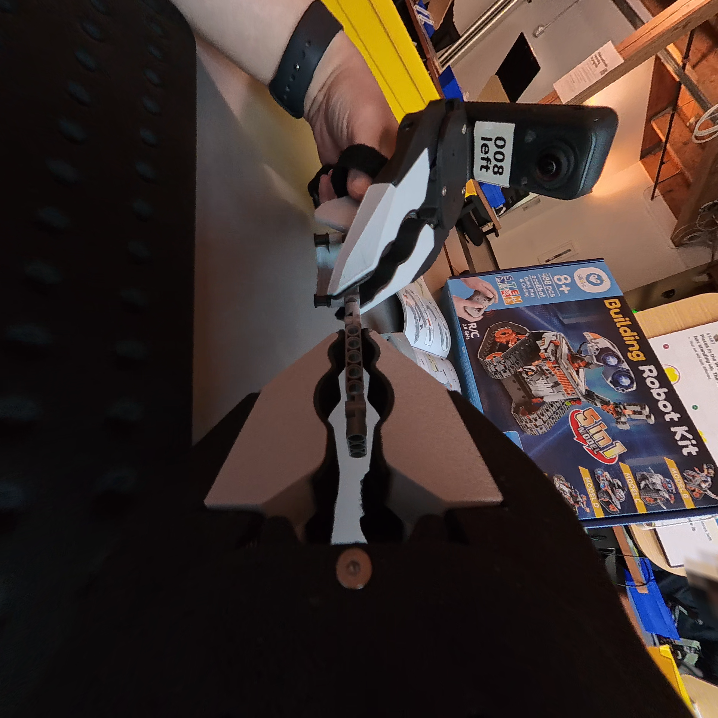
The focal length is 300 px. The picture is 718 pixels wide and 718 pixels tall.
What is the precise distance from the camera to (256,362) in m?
0.171

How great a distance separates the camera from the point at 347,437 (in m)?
0.111

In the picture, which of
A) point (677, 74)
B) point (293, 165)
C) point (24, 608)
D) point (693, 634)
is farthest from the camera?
point (677, 74)

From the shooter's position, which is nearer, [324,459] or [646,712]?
[646,712]

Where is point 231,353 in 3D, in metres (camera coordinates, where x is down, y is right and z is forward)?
(-0.003, -0.068, 0.160)

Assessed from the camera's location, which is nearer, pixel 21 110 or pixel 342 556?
pixel 342 556

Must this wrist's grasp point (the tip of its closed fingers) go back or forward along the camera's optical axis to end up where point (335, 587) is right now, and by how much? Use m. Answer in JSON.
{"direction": "back", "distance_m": 0.105}

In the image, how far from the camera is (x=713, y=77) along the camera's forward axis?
358.8 cm

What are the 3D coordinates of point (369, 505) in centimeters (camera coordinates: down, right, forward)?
(9.7, 0.7, 20.0)

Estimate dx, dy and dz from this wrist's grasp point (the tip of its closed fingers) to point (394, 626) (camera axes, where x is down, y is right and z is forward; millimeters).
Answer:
(52, 7, -109)

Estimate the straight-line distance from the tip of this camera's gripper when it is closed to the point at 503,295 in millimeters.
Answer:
334

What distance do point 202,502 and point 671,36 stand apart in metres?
4.291

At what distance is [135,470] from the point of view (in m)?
0.096

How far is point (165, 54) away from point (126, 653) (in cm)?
25.7

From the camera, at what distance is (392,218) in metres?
0.163

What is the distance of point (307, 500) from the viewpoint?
7.0cm

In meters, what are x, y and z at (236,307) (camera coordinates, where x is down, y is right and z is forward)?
(-0.029, -0.070, 0.172)

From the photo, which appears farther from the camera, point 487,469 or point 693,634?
point 693,634

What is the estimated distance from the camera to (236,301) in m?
0.174

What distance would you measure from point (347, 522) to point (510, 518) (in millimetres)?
145

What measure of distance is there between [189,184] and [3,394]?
0.122 m

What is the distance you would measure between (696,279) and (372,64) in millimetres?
6997

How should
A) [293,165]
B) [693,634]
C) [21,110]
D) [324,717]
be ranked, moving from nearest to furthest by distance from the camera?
1. [324,717]
2. [21,110]
3. [293,165]
4. [693,634]

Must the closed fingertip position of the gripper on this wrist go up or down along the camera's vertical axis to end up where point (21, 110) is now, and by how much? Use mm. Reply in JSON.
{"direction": "up", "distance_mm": 72}

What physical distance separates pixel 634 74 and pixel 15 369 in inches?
292.14

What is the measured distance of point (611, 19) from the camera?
14.125 feet

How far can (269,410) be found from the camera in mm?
88
